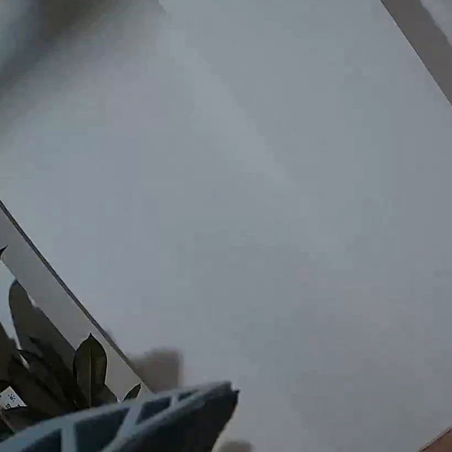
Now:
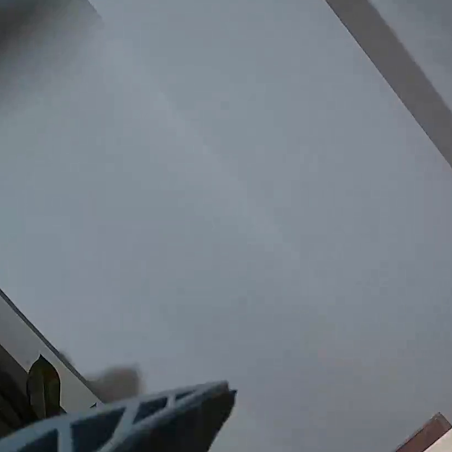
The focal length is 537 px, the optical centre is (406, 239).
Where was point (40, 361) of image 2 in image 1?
[89, 340]
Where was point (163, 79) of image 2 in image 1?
[223, 75]
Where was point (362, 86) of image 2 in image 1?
[415, 91]
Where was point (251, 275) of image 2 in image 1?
[294, 268]
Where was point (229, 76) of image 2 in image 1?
[287, 75]
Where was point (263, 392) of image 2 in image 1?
[299, 382]
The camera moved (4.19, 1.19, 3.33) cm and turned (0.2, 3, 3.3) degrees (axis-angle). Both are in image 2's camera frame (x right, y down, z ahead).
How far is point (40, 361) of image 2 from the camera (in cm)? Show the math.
In image 1: (89, 340)
Lens distortion: too large to triangulate
Depth by eye ≈ 131.0 cm
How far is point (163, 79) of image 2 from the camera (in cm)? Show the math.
In image 1: (223, 75)
Lens distortion: too large to triangulate
Depth by eye ≈ 137.9 cm
